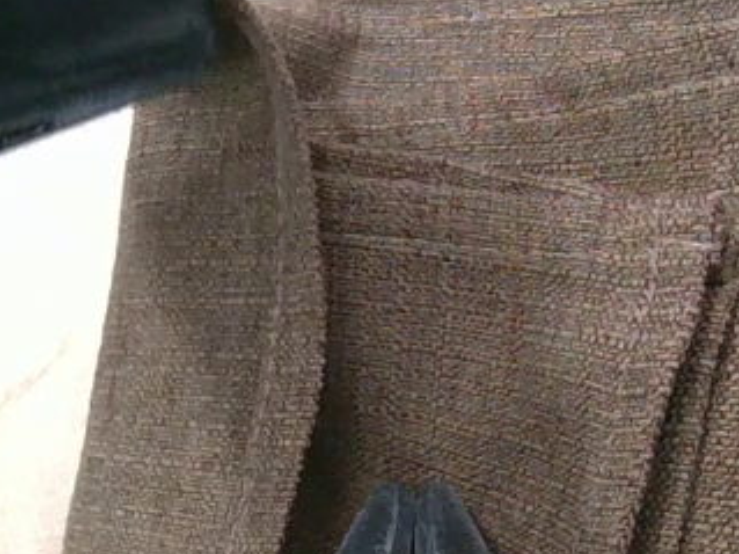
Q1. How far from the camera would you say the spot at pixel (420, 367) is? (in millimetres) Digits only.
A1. 148

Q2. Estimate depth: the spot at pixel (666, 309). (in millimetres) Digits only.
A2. 127

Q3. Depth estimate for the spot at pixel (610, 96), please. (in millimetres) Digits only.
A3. 142

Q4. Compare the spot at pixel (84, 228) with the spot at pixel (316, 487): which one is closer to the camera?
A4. spot at pixel (316, 487)

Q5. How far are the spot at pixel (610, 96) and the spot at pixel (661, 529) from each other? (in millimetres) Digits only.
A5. 60

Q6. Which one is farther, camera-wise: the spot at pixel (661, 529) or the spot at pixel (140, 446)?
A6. spot at pixel (140, 446)

